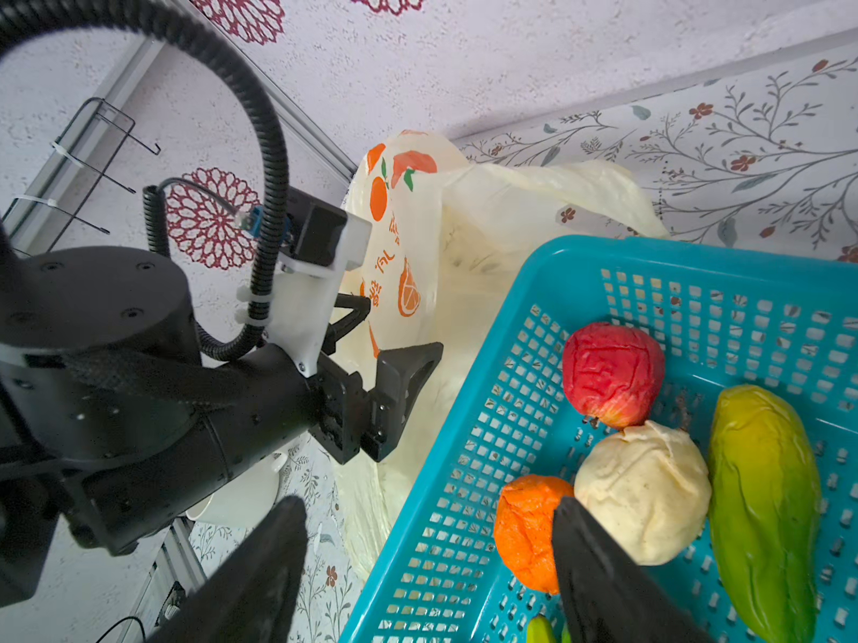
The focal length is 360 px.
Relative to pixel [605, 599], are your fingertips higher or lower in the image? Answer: Higher.
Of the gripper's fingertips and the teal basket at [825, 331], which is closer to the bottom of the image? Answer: The gripper's fingertips.
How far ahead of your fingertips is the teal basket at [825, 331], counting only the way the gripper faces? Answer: About 9.3 cm.
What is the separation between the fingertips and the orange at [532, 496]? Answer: About 19.0 cm.
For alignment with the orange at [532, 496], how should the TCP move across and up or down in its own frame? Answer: Right: 7.4 cm, then down: 13.6 cm.
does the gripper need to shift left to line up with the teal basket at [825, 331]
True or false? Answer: False.
